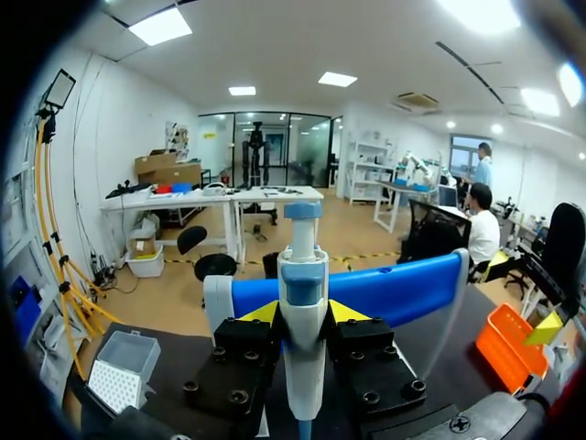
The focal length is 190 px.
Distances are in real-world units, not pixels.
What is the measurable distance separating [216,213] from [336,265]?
247.8 cm

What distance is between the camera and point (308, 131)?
526.2 centimetres

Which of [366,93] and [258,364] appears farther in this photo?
[366,93]

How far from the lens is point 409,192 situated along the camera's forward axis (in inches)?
101.97

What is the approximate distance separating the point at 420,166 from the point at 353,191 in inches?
85.77

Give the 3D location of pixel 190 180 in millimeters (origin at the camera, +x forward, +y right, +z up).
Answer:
(2729, -1817, 800)

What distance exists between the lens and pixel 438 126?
3.962m

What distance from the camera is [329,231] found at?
2.880 metres

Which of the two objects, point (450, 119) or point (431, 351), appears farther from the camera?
point (450, 119)

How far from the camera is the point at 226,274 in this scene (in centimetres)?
121.3

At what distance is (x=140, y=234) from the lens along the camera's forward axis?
1807 millimetres

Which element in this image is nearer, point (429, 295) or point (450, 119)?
point (429, 295)

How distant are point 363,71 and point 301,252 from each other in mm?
3417

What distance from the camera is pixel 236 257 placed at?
188.9 centimetres

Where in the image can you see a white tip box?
[122,371]

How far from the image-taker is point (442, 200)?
5.536 ft

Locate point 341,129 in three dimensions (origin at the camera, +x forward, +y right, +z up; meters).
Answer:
(4.397, 1.002, 2.515)

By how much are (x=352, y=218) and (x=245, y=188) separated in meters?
2.179
